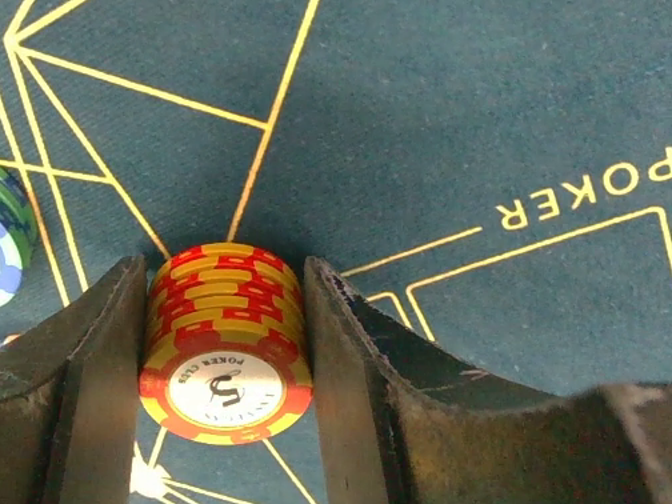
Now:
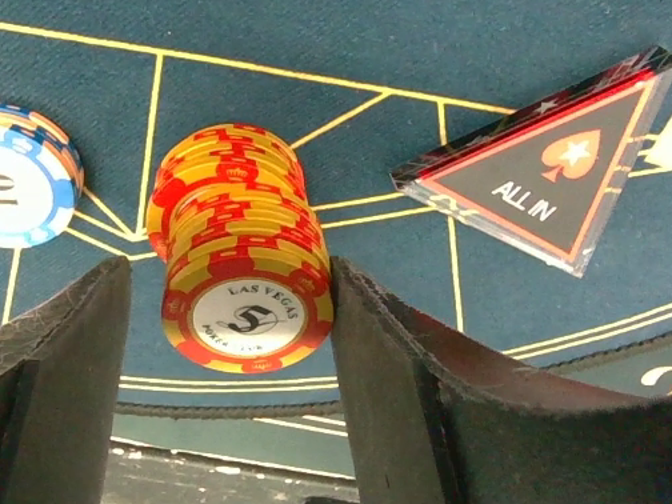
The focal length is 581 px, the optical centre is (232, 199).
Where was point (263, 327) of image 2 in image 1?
moved
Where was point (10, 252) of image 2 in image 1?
out of view
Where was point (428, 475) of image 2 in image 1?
on the gripper
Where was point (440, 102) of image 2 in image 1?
out of view
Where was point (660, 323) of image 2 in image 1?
out of view
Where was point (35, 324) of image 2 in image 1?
on the gripper
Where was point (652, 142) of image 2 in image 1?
out of view
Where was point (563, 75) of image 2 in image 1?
out of view
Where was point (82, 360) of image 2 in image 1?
on the gripper
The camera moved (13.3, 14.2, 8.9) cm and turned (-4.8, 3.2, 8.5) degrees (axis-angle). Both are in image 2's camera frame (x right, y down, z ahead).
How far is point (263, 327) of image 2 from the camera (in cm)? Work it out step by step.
In image 1: it moved, so can't triangulate
Depth ~ 12.5 cm
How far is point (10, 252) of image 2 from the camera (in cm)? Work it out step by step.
In image 1: out of view, so can't triangulate
Depth ~ 17.8 cm
